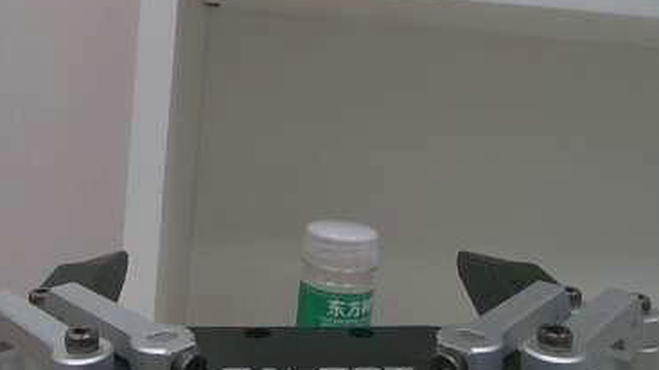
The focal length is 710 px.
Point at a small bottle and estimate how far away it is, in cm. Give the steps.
Pixel: (340, 275)
Edge pixels: (302, 271), (373, 279)
Size in the image = √((373 - 302)² + (279 - 271)²) = 71 px
True size ≈ 3.7 cm
Depth = focal length × true size / size in the image = 710 × 3.7 / 71 = 37.0 cm
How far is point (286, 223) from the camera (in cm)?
58.6
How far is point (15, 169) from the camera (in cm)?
59.6
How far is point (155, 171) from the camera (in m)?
0.343
